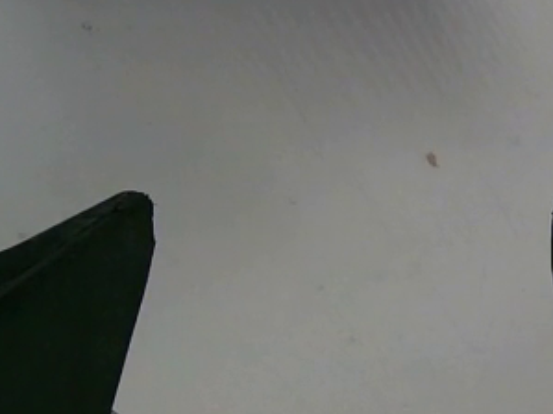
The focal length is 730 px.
- So how far is the point at [300, 24] from the point at [76, 361], in mm? No need to be exact. Number only.
= 134
- So how far is the point at [110, 374] from the point at [47, 141], in mm? No need to be exact. Number only.
= 151
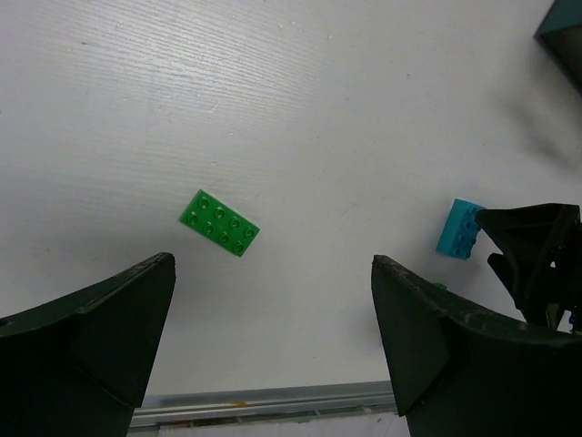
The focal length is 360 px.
- So how far is the point at [159, 226] from the point at [31, 21], in mm? No need to be exact. Number only.
= 165
- So how far is the point at [245, 339] from the point at [488, 34], in mm? No need to be exact. Number only.
= 396
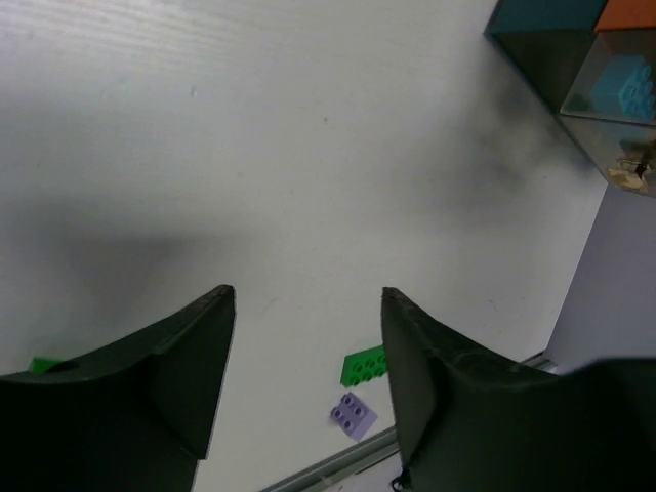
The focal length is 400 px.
- So how far is the point at [480, 336] from the point at [489, 25], in mm? No need to be exact. Number only.
= 362
- So how far is the point at [54, 308] from the point at [267, 325], in mm? No need to be exact. Number only.
= 141
